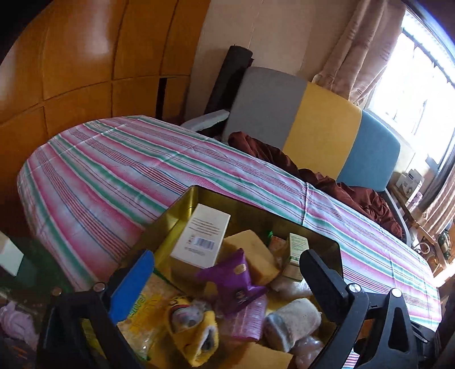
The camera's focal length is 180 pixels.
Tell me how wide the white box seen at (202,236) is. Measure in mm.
49
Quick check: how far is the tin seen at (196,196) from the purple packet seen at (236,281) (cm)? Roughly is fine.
17
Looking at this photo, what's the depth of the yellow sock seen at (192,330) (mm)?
119
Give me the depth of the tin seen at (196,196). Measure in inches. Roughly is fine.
11
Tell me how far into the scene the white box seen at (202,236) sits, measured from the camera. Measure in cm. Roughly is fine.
21
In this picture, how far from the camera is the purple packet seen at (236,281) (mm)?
163
